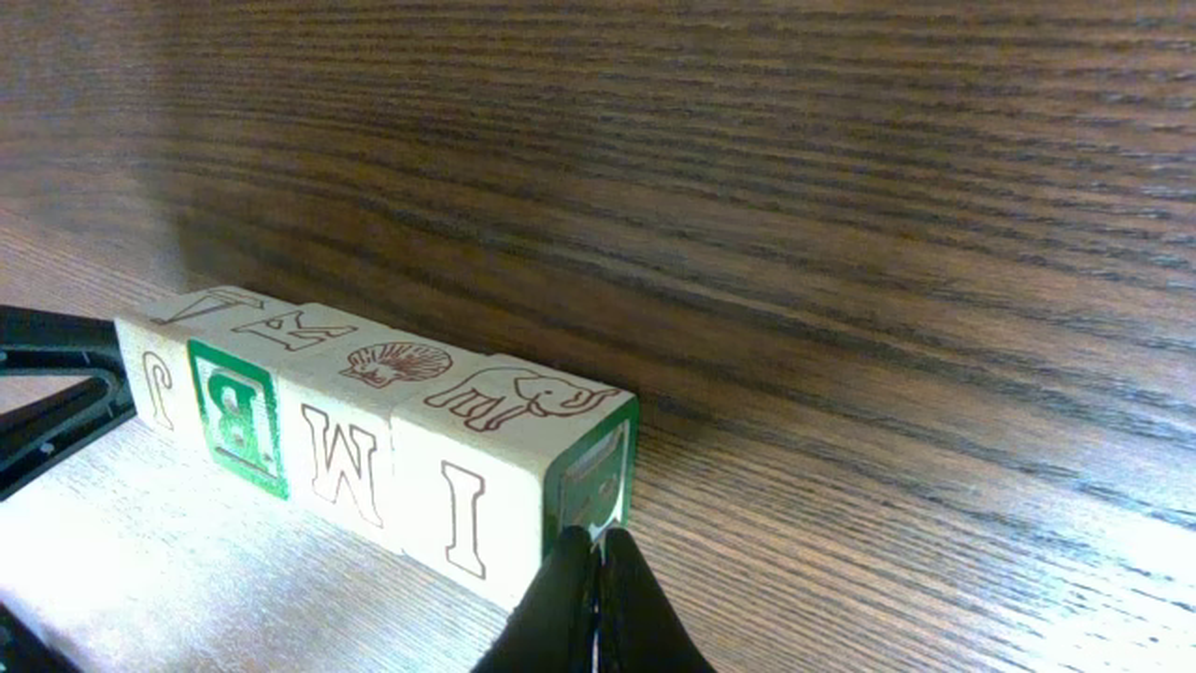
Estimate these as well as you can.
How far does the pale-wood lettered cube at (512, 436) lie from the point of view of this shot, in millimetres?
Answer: 93 millimetres
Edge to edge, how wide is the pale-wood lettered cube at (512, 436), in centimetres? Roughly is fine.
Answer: 4 centimetres
